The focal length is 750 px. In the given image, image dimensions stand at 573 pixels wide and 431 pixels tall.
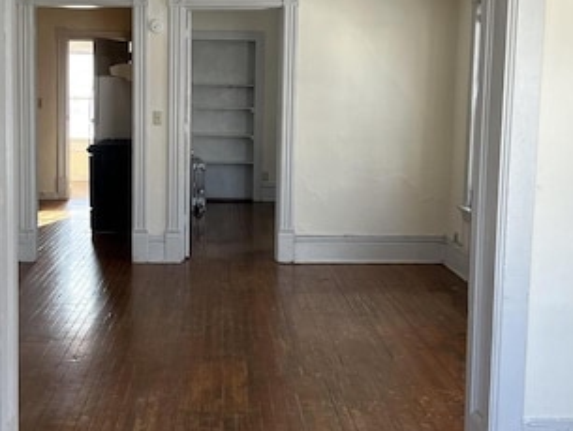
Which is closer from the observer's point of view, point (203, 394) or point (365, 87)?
point (203, 394)

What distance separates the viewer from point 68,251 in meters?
6.58

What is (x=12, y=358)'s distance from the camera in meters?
2.70

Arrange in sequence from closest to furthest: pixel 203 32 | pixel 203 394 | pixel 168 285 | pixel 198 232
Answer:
pixel 203 394, pixel 168 285, pixel 198 232, pixel 203 32

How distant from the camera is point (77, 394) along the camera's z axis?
340 centimetres

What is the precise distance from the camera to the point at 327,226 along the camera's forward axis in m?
6.33

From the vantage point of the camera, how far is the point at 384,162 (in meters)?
6.31

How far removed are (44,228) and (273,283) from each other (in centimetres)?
323

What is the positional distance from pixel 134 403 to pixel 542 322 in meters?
1.74

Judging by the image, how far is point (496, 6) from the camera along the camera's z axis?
2.64m

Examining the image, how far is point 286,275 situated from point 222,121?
4532mm

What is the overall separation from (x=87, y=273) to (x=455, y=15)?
3611mm

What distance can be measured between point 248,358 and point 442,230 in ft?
9.60

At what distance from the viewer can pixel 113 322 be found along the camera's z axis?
14.8 feet

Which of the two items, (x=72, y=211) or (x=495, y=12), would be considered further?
(x=72, y=211)

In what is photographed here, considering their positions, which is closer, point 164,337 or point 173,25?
point 164,337

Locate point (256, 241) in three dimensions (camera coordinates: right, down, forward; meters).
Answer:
(-0.30, 0.25, 7.21)

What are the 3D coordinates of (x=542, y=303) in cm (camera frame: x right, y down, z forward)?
(88, 30, 270)

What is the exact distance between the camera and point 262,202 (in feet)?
32.6

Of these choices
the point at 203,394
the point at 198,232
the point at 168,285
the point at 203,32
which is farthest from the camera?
the point at 203,32

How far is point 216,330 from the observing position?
4.44 metres

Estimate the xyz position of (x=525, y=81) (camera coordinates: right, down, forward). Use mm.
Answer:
(796, -452, 2563)

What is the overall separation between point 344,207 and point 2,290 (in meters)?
4.04
